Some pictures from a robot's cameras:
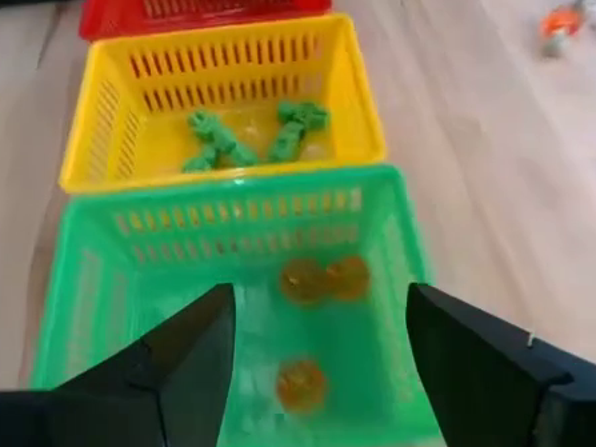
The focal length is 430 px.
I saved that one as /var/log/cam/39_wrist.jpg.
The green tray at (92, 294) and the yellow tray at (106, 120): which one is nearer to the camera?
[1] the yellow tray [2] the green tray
[2]
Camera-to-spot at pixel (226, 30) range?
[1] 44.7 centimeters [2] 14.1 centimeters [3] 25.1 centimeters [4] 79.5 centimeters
[3]
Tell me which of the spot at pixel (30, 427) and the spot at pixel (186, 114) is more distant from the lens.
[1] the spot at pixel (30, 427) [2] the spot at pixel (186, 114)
[2]
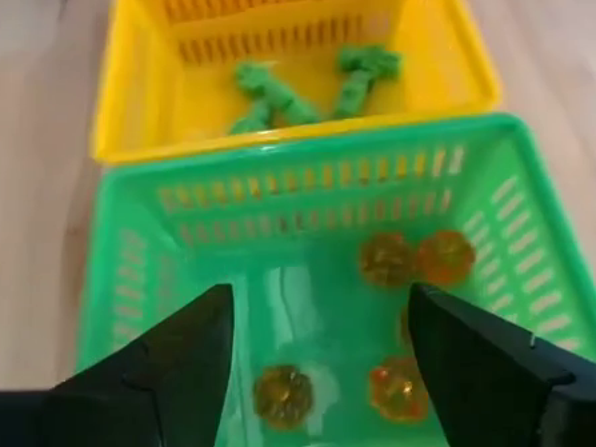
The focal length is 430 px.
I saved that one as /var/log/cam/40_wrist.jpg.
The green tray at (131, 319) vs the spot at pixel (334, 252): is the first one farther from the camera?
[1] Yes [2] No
[2]
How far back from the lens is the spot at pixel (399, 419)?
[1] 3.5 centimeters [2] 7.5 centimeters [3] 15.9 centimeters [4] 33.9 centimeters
[3]
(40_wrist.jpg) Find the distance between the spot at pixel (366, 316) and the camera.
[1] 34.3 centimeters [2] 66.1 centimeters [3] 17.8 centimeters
[3]
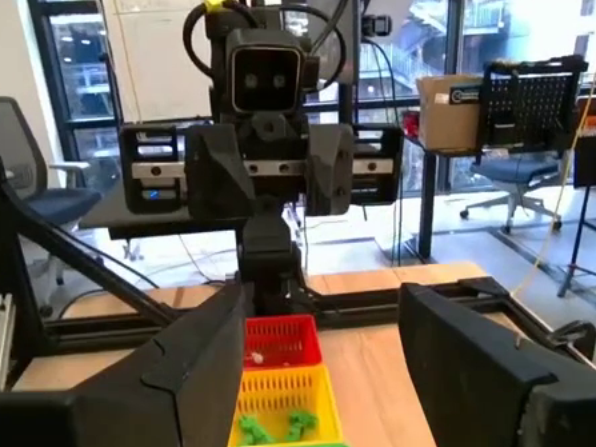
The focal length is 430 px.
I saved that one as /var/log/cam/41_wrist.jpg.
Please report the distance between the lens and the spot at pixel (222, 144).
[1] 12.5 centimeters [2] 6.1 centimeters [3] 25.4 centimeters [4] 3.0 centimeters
[3]
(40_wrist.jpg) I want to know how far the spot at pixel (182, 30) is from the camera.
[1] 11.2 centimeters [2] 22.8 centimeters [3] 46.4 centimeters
[2]
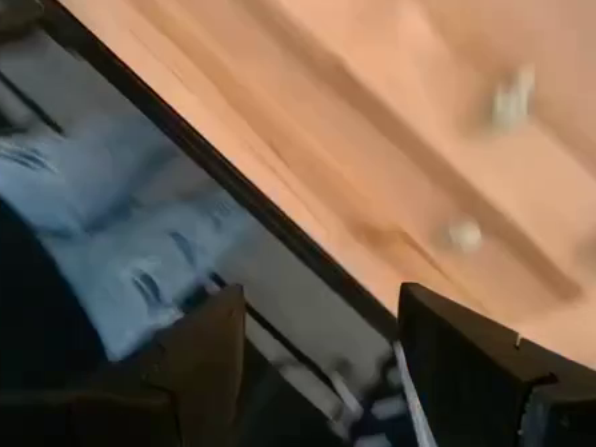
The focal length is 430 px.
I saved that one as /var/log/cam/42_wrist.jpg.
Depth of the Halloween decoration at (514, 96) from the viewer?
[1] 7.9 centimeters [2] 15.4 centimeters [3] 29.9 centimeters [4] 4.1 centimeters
[2]
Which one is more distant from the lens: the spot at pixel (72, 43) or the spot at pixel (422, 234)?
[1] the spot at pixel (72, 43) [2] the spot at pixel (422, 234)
[1]
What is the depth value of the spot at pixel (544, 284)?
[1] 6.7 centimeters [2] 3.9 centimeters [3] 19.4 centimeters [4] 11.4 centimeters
[3]
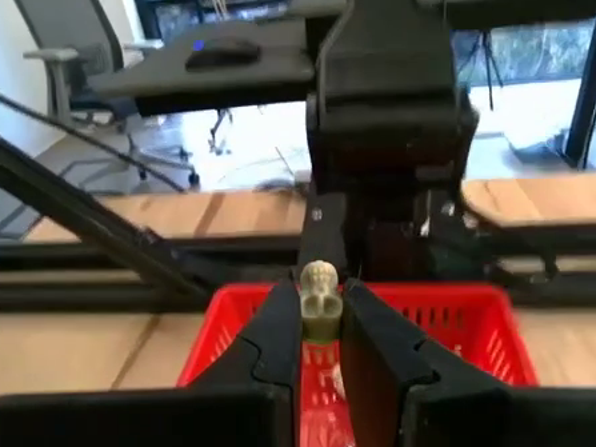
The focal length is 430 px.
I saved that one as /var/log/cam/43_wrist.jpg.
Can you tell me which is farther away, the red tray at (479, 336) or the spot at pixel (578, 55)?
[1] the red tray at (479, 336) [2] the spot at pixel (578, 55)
[2]
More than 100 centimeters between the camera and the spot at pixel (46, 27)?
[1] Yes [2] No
[1]
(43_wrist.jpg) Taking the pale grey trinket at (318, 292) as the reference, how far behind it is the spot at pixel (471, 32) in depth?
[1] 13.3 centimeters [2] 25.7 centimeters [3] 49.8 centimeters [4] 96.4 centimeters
[3]
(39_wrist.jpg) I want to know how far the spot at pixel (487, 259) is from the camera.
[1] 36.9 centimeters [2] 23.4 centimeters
[2]
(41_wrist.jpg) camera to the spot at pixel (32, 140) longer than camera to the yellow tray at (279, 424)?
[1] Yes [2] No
[1]
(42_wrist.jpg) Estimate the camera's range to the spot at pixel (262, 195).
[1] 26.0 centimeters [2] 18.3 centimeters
[1]
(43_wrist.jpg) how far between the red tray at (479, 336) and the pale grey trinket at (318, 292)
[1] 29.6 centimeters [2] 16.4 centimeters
[2]
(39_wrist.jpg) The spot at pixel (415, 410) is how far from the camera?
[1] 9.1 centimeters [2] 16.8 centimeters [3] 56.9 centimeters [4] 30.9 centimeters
[2]
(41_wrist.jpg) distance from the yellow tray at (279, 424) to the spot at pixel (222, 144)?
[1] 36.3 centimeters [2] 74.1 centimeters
[1]
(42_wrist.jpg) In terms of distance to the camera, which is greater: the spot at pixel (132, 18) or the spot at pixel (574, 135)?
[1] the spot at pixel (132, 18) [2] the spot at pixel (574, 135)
[1]
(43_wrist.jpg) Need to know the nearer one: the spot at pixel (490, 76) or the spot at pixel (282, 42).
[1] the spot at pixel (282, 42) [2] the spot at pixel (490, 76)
[1]
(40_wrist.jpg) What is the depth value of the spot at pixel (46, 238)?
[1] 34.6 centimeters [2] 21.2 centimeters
[2]
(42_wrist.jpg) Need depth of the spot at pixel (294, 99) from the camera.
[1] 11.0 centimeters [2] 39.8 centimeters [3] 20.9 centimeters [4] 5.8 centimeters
[3]
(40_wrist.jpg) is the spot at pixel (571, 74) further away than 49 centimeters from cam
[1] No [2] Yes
[1]
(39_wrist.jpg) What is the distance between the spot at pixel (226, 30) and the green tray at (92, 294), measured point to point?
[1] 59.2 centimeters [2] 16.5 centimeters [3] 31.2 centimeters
[2]
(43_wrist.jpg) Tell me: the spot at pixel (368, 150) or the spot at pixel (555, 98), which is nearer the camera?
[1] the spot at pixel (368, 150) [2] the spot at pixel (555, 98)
[1]
